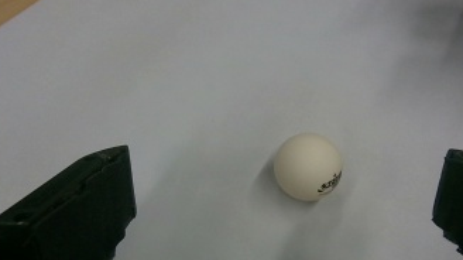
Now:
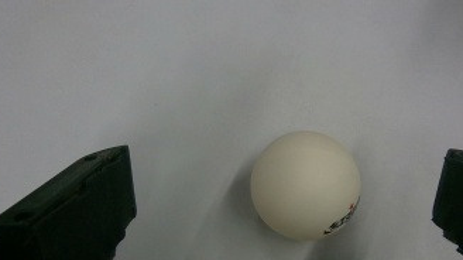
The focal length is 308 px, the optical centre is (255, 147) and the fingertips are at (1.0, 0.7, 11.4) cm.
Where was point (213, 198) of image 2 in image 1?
[247, 180]
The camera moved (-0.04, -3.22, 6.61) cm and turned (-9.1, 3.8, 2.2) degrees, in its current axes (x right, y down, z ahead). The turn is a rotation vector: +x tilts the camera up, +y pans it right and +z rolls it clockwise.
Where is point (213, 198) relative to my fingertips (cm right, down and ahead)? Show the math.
Match in image 1: (247, 180)
Lens distortion: small
With the camera's turn undone = (247, 180) rotated by (9.1, -3.8, -2.2) degrees = (227, 132)
Disparity in y = 132 − 198 = -66 px
Pixels from centre = 132 − 147 = -15 px
Depth = (focal length × move down − pixels from centre × move ahead) / disparity = (308 × (-3.22) − (-15) × 6.61) / (-66) = (-991.76 − (-99.15)) / (-66) = -892.61 / (-66) = 13.5 cm
Right of the camera = (x − centre x) × depth / focal length = (213 − 255) × 13.5 / 308 = -1.8 cm
Down from the camera = (y − centre y) × depth / focal length = (198 − 147) × 13.5 / 308 = 2.2 cm
Offset = (right, down, depth) − fingertips = (-1.8, 2.2, 13.5) − (1.0, 0.7, 11.4) = (-2.8, 1.5, 2.1) cm
Between the fingers? no
